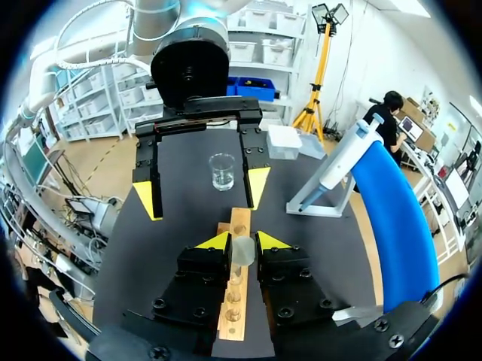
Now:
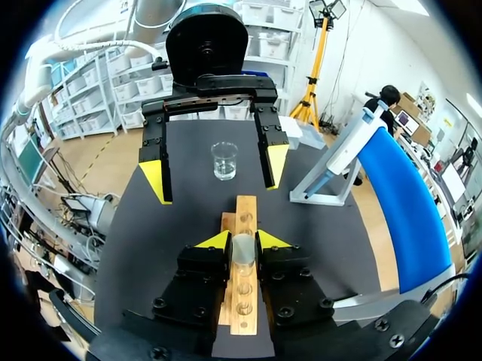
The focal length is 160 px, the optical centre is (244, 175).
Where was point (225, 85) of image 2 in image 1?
[210, 108]
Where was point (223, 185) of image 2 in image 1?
[221, 195]
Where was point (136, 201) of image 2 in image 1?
[138, 209]
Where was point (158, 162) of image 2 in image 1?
[149, 183]
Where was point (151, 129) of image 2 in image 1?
[144, 151]
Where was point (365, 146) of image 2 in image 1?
[359, 161]
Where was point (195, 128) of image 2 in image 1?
[195, 139]
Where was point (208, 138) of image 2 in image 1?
[207, 148]
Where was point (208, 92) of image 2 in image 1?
[194, 115]
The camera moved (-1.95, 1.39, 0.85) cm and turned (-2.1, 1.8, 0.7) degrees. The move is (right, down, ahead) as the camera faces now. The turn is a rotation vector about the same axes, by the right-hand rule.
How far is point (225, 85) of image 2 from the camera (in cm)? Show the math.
Match in image 1: (210, 108)
Lens distortion: too large to triangulate
Depth by eye ≈ 12.7 cm
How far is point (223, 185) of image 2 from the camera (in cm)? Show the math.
Match in image 1: (221, 195)
Lens distortion: small
With the camera's turn undone = (221, 195) rotated by (2.1, -1.8, -0.7) degrees = (216, 189)
Parallax in x = 216 − 223 = -7 px, too small to triangulate
Depth by eye ≈ 41.4 cm
